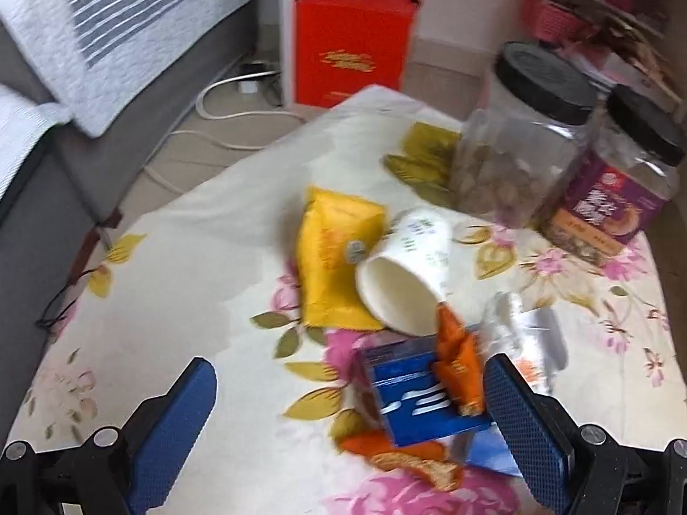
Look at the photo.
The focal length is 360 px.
- Okay, the yellow wrapper at (342, 227) versus the striped blanket at (103, 14): which one's closer to the camera?
- the yellow wrapper
- Next: overall length of the paper cup. Roughly is fine. Say it as you would aloud.
- four inches
- Between the yellow wrapper at (342, 227) and the striped blanket at (103, 14), how far is it? Roughly is fine. Say it as you would aloud.
- twenty-one inches
- Check which of the red box at (352, 25) and the paper cup is farther from the camera.
- the red box
